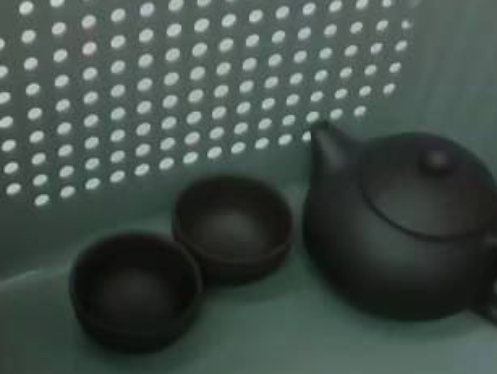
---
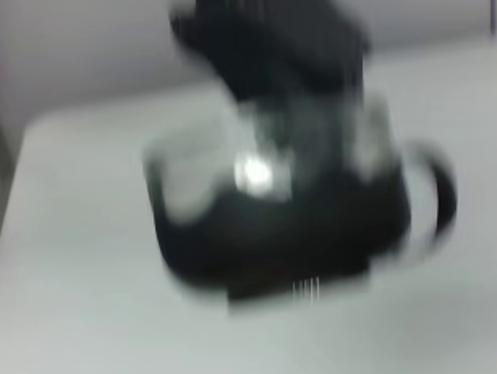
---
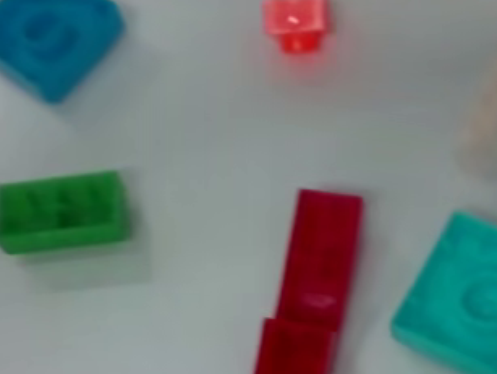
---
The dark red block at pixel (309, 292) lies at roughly 9 inches from the camera.
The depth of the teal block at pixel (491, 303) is 8 inches.
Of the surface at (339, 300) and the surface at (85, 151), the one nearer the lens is the surface at (339, 300).
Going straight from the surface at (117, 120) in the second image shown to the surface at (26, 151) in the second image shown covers 3 inches.
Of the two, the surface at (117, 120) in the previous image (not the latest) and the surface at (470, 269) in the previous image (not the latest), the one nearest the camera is the surface at (470, 269) in the previous image (not the latest).
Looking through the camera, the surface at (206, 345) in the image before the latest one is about 20 inches away.
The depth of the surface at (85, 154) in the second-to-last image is 28 inches.
